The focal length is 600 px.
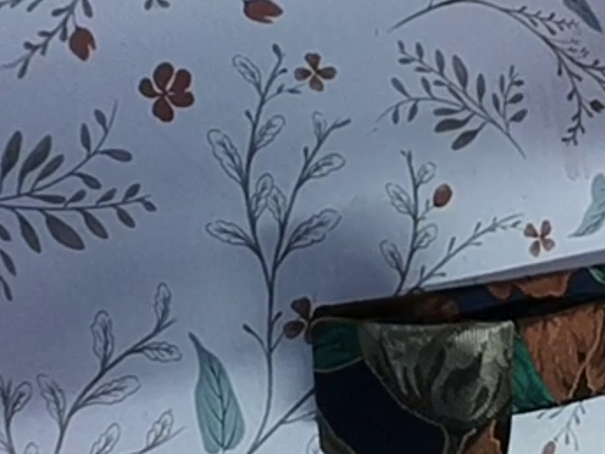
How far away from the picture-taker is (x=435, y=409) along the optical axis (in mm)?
132

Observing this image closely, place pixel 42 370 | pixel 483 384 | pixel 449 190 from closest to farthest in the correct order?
pixel 483 384 → pixel 42 370 → pixel 449 190

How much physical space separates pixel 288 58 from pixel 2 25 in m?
0.092

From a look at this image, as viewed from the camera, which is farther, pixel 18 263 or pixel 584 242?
pixel 584 242

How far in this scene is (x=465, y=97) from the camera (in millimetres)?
190

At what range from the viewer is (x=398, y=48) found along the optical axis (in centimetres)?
18.7

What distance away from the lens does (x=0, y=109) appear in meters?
0.162

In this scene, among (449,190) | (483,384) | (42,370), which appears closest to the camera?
(483,384)

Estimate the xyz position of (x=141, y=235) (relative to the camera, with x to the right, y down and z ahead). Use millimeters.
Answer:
(-46, 3, 168)

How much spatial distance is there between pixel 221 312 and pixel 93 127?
0.065m

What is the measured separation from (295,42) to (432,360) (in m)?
0.105

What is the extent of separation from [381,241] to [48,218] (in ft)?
0.325

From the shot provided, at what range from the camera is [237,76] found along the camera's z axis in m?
0.176

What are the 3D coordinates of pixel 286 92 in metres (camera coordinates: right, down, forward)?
(-0.005, -0.041, 0.179)

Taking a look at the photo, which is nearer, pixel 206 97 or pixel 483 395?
pixel 483 395

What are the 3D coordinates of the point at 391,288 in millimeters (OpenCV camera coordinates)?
(27, 19, 180)

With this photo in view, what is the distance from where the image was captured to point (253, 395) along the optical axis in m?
0.169

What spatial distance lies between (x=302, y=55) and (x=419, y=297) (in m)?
0.083

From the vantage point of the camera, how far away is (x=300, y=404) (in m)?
0.172

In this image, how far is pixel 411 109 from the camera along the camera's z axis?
0.186m

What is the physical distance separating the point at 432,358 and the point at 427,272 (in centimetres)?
5.3

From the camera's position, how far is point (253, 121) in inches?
6.93

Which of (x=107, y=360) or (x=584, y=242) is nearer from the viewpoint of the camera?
(x=107, y=360)
